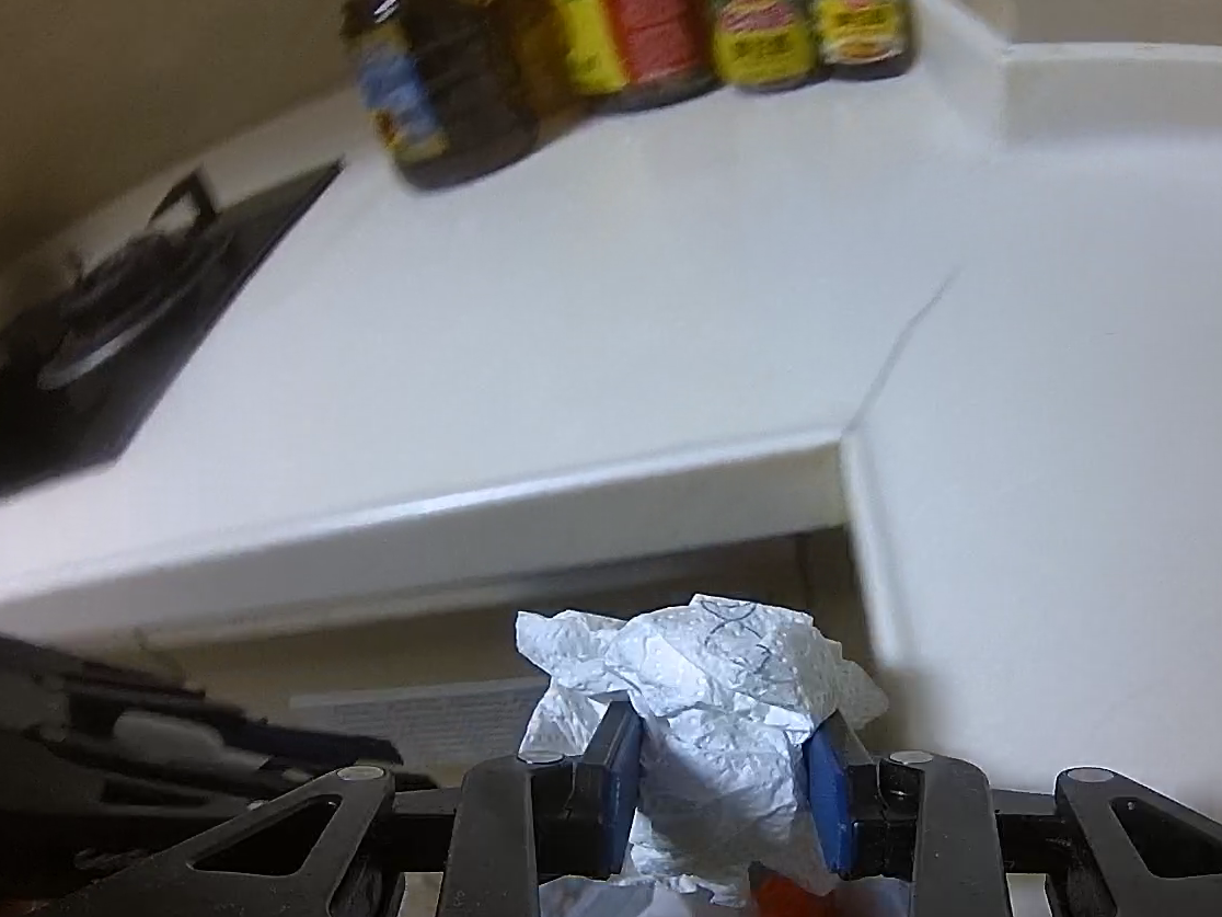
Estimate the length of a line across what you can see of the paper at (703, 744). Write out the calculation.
Physical size ≈ 5.4 cm
Opposite edges: (699, 595), (708, 891)
Size in pixels = √((708 - 699)² + (891 - 595)²) = 296 px
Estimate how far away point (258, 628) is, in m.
0.36
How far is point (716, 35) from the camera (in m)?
0.50
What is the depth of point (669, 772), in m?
0.13
